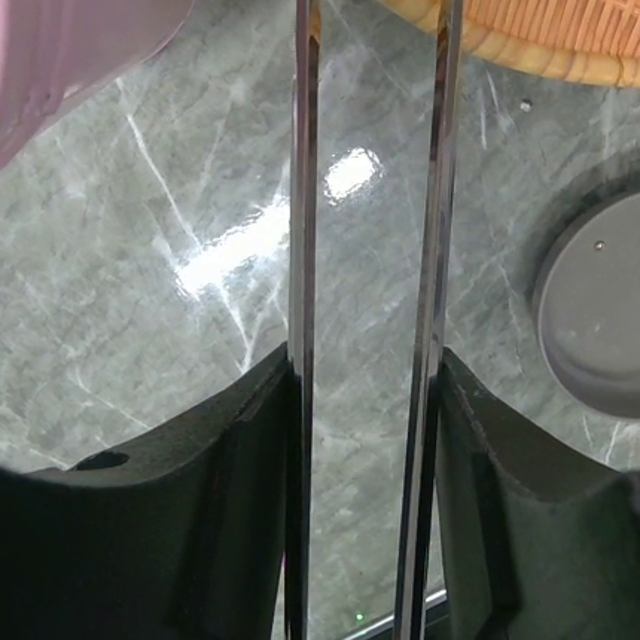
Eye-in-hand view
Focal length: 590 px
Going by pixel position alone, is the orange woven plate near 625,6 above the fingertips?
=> Yes.
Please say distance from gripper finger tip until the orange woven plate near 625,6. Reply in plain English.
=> The gap is 15.6 cm.
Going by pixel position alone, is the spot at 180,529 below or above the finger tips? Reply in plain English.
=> The spot at 180,529 appears below the finger tips in the picture.
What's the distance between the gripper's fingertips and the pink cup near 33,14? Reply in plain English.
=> That's about 10.1 cm.
